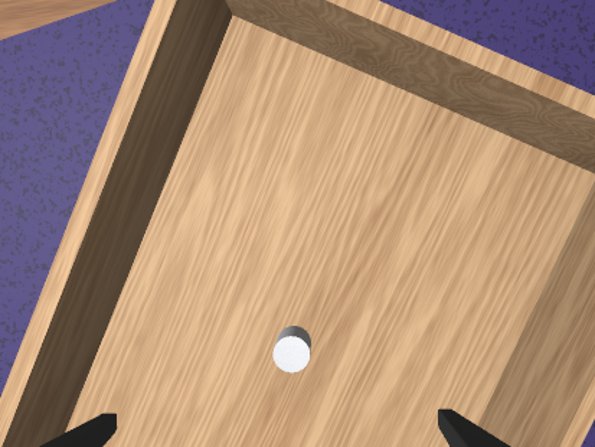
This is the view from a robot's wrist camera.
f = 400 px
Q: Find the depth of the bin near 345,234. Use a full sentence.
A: The camera's distance to the bin near 345,234 comes out to 7.4 inches.
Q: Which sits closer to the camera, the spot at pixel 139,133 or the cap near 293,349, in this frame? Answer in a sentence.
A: Of the spot at pixel 139,133 and the cap near 293,349, the one in front from the camera's view is the spot at pixel 139,133.
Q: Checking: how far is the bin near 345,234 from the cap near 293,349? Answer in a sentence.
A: As the crow flies, the bin near 345,234 to the cap near 293,349 is 2.3 inches.
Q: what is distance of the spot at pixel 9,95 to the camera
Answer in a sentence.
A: By my estimate, the spot at pixel 9,95 is 7.8 inches from the camera.
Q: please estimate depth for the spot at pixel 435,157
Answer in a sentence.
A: The image puts the spot at pixel 435,157 at a depth of 7.2 inches.
